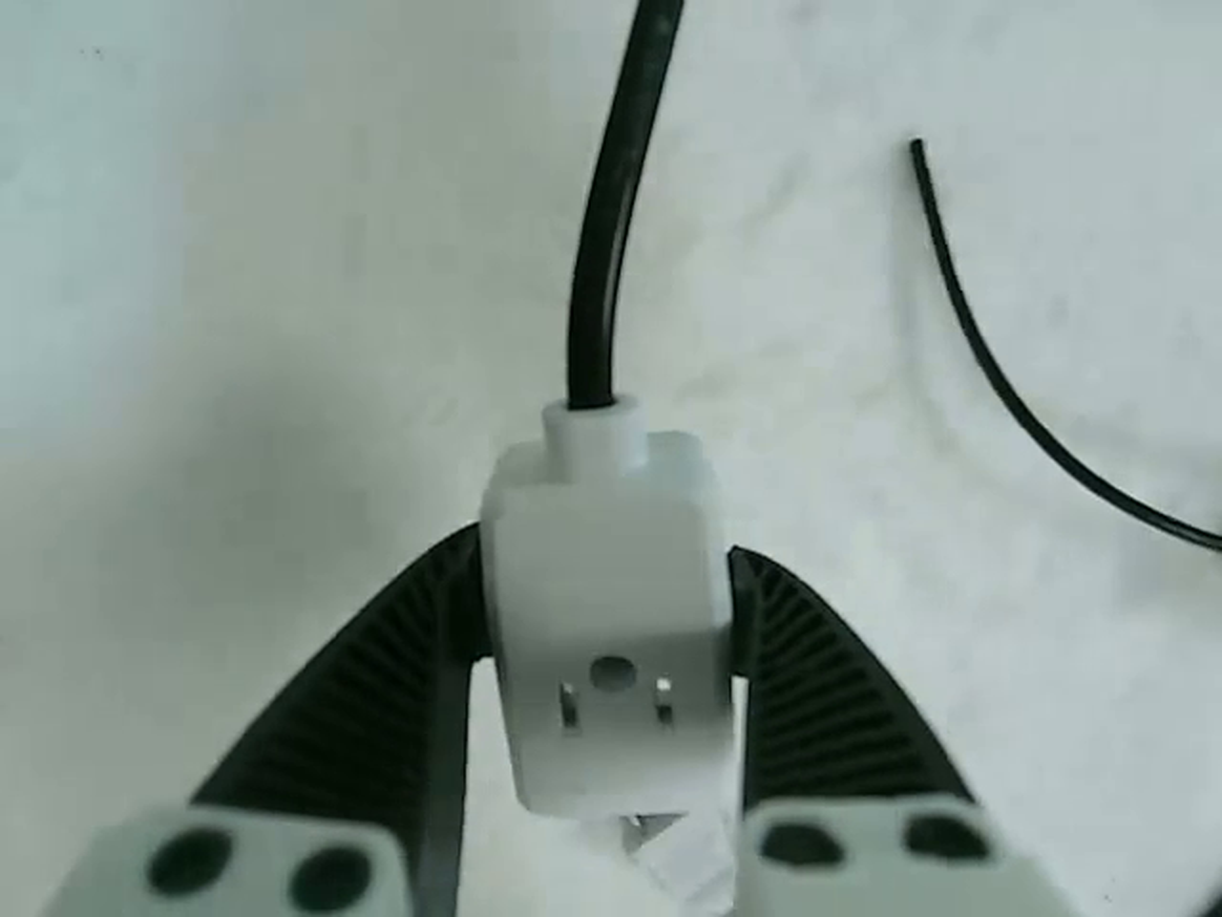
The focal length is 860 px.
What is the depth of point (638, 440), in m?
0.114
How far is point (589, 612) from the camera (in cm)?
11.4
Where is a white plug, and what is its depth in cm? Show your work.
Location: (600, 524)
Endpoints: (593, 412), (626, 813)
Span in the image = sqrt((626 - 593)^2 + (813 - 412)^2) = 402 px
Real span ≈ 5.7 cm
Depth = focal length * real span / span in the image = 860 * 5.7 / 402 = 12.2 cm
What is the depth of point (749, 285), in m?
0.190
